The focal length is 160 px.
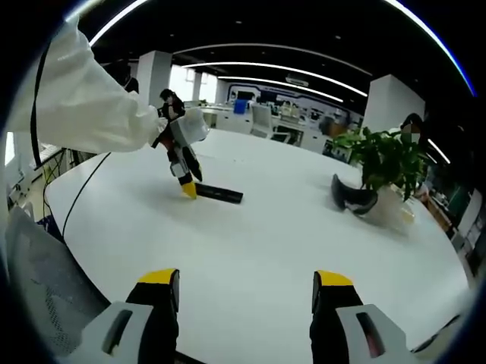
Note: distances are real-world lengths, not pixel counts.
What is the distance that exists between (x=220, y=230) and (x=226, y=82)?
583.1 cm

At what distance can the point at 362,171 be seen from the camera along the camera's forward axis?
0.44 m

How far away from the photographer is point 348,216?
412 mm

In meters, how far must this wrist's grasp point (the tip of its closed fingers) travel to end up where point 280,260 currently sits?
0.16

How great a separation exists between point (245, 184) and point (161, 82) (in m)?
4.06

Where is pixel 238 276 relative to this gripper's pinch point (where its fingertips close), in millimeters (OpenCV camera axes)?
(-20, 71, 100)

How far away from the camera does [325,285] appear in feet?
0.26

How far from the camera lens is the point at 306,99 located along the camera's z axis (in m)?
4.11

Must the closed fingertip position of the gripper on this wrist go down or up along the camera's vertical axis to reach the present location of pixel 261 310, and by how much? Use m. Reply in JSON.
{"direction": "down", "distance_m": 0.106}

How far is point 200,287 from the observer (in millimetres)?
200

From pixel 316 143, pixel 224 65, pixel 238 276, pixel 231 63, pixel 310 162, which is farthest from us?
pixel 224 65

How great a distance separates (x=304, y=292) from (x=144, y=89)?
4026 millimetres

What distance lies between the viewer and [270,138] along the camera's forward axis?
1937 millimetres

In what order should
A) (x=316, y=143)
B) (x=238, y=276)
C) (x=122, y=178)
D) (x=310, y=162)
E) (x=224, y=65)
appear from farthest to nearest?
(x=224, y=65)
(x=316, y=143)
(x=310, y=162)
(x=122, y=178)
(x=238, y=276)

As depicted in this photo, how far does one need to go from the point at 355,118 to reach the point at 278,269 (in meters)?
5.29

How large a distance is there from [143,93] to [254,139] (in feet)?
10.66

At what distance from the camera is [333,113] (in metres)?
3.86

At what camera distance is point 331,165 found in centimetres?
84.2

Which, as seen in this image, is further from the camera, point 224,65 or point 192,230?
point 224,65

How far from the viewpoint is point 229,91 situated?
466.0cm

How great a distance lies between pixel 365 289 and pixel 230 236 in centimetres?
29.7

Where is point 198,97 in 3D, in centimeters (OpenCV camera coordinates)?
(-151.9, -317.4, 436.3)

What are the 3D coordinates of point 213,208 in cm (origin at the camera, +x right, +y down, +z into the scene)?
(-7.0, 2.9, 36.2)

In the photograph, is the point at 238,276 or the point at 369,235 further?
the point at 369,235

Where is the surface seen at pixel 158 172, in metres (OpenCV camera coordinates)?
(-0.280, -0.075, 0.465)

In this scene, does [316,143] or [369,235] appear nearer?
[369,235]

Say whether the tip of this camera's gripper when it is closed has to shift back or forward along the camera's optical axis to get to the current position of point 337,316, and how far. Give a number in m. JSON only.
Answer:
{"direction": "back", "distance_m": 0.077}
